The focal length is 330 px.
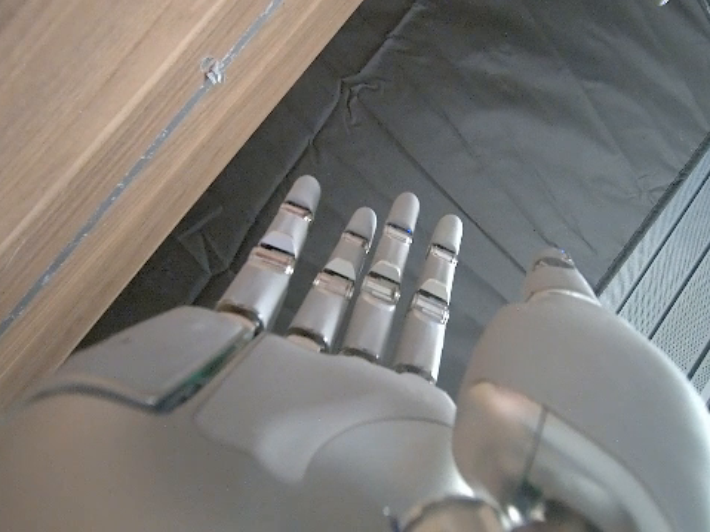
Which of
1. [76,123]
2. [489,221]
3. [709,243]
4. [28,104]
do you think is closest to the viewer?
[28,104]

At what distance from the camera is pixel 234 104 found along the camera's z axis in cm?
48.2

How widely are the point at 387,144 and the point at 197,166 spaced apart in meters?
0.349

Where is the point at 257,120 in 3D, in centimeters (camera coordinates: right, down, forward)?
(-16.4, -23.1, 60.6)

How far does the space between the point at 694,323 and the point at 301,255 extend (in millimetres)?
1571

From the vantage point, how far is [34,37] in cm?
20.0

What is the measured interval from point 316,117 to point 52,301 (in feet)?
1.527

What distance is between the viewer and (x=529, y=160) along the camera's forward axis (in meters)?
0.729

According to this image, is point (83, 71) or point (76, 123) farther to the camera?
point (76, 123)

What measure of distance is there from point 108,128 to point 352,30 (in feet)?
1.656

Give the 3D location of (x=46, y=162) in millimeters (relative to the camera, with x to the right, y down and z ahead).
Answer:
(-216, -67, 269)

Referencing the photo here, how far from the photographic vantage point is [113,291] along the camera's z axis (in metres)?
0.591

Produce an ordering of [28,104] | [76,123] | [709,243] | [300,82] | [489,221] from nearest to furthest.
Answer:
1. [28,104]
2. [76,123]
3. [300,82]
4. [489,221]
5. [709,243]

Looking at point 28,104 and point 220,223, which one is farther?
point 220,223

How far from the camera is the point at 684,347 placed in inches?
44.71

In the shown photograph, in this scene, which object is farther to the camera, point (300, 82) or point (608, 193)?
point (608, 193)

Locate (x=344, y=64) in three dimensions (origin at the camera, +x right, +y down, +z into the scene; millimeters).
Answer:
(-15, -356, 651)

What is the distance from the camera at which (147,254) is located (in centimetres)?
60.6

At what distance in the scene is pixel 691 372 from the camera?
1084 millimetres

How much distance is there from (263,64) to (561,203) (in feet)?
2.283

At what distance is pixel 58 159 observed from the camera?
0.278 metres

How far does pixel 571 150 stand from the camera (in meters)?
0.738

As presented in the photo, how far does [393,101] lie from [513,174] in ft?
1.028
